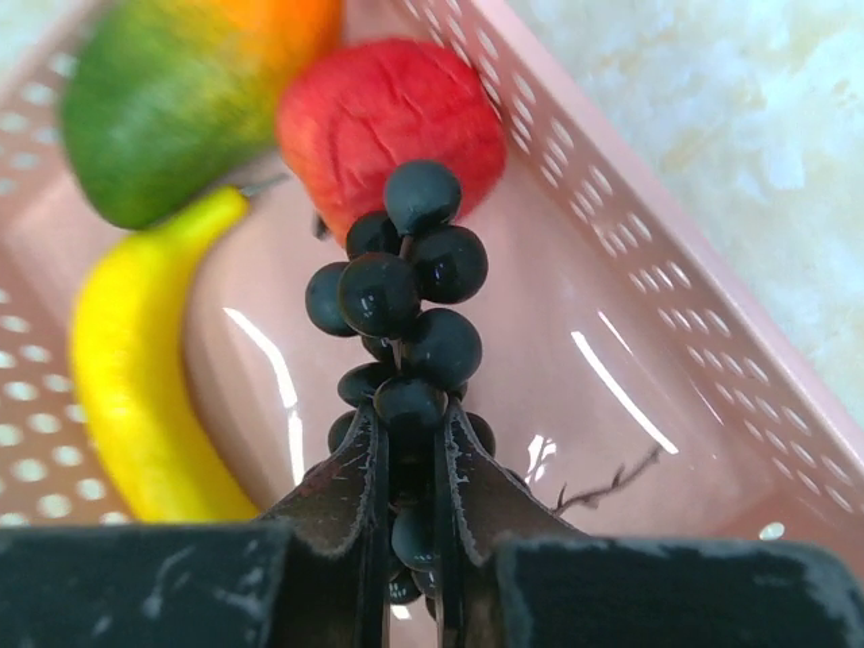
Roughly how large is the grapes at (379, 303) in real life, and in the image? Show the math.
Actual span ~ 1.8 cm
Edges: (379, 253), (379, 338)
Apparent span = 338 - 253 = 85 px
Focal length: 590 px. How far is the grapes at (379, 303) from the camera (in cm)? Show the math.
Depth = focal length * actual span / apparent span = 590 * 1.8 / 85 = 12.5 cm
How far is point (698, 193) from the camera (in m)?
0.205
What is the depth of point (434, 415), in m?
0.120
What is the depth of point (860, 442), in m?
0.123
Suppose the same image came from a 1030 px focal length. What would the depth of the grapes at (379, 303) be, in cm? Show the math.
Depth = focal length * actual span / apparent span = 1030 * 1.8 / 85 = 21.8 cm
